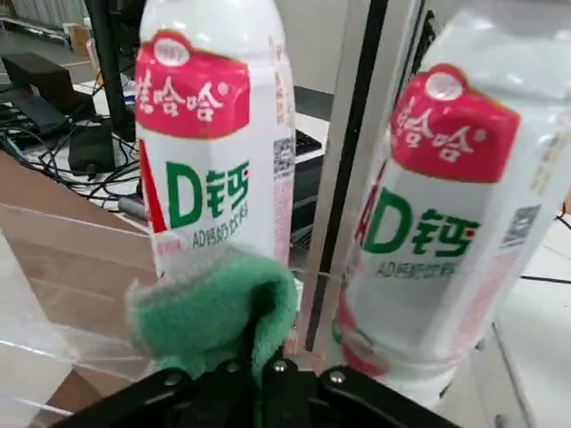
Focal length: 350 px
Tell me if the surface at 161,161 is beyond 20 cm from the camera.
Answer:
nope
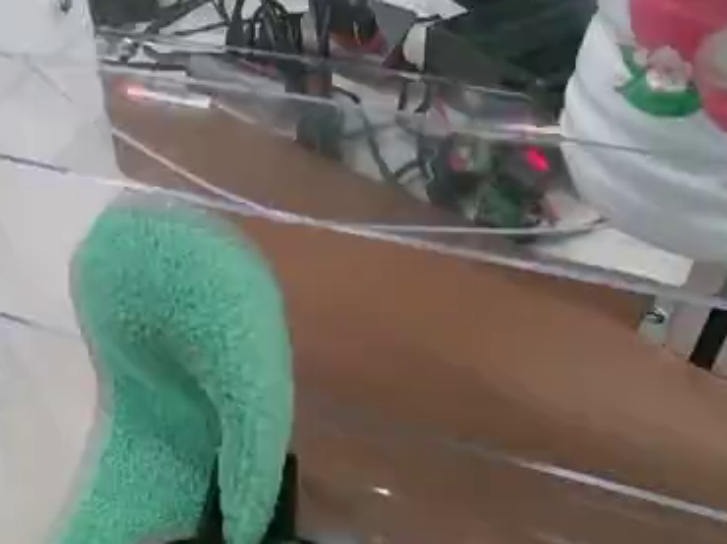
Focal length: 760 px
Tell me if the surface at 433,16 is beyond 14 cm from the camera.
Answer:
yep
